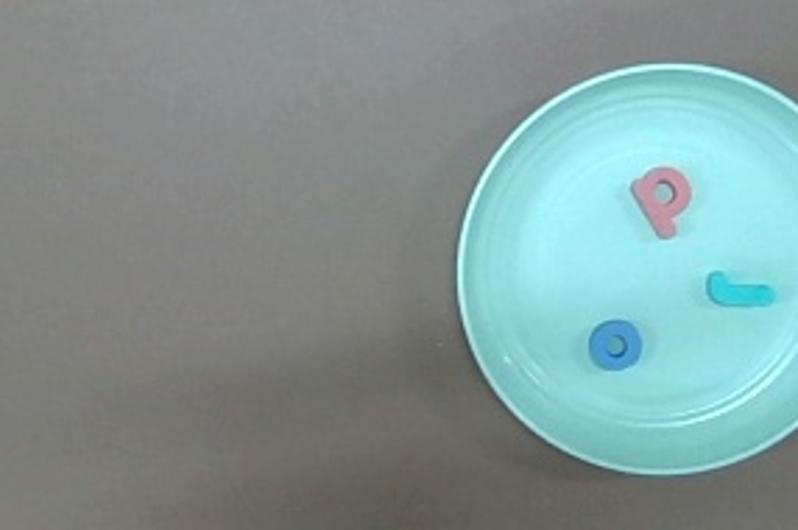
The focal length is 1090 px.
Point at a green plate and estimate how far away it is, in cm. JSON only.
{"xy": [671, 246], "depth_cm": 53.1}
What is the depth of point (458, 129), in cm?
53.5
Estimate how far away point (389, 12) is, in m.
0.530
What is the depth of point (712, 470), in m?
0.545
